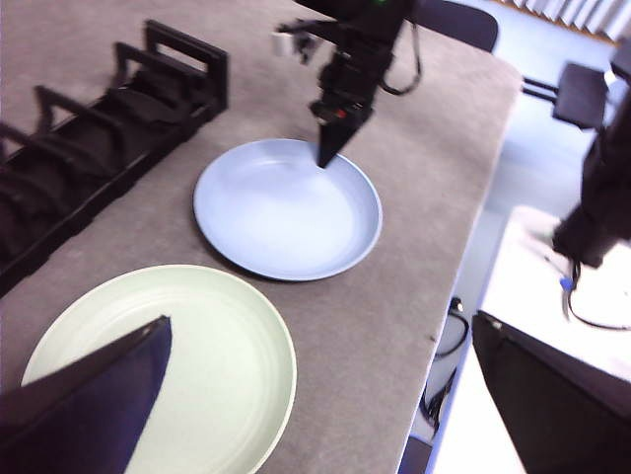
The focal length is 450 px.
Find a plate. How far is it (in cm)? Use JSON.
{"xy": [290, 219], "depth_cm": 49.1}
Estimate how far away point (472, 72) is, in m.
0.763
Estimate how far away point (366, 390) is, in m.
0.389
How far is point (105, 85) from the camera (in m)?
0.584
